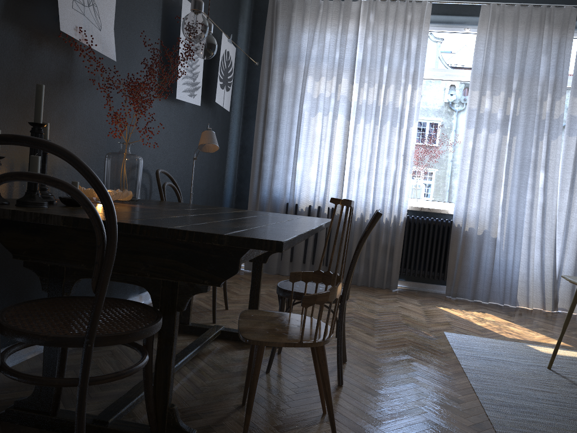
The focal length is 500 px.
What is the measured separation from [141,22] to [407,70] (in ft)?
8.86

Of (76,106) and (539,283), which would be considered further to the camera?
(539,283)

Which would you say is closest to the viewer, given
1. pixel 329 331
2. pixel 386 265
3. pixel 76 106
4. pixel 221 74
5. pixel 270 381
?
pixel 329 331

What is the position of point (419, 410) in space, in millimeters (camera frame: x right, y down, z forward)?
(550, 779, 2098)

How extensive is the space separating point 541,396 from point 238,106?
3812 mm

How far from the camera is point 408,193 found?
4.87 m

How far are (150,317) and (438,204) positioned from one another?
4.20m

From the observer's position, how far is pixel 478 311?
4.29 m

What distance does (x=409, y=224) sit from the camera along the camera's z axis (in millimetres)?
5039

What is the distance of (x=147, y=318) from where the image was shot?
1.53 m

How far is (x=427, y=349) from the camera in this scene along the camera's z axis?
3.00 m

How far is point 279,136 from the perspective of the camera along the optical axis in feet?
16.6

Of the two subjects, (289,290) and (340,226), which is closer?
(289,290)

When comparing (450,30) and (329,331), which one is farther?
(450,30)

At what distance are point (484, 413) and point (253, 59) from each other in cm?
418

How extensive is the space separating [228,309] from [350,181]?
2026 millimetres

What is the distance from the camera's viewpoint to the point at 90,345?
121cm

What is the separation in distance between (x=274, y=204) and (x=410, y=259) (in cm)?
148

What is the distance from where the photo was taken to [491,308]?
4471 mm

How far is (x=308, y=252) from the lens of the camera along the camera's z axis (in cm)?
504

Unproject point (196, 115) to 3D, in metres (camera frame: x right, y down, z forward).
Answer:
(-0.74, -0.87, 4.00)

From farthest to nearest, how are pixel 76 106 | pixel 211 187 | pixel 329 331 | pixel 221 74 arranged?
pixel 211 187
pixel 221 74
pixel 76 106
pixel 329 331

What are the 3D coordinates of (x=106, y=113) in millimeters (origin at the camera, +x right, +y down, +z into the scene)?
(-983, -600, 2704)
